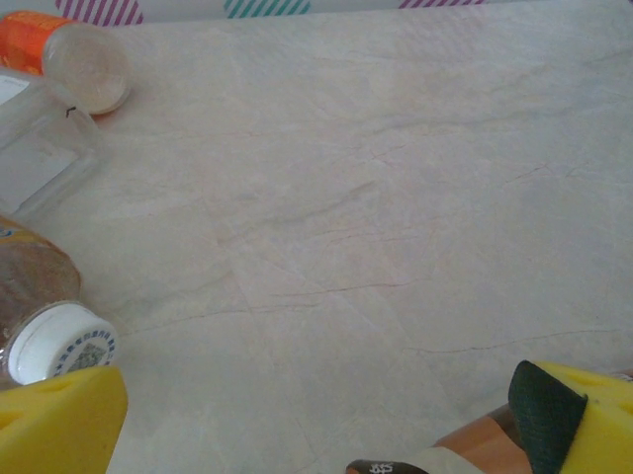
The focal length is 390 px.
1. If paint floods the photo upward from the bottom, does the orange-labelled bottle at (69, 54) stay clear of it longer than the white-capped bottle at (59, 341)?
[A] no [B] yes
[B]
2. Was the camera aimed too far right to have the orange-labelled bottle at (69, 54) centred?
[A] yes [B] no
[A]
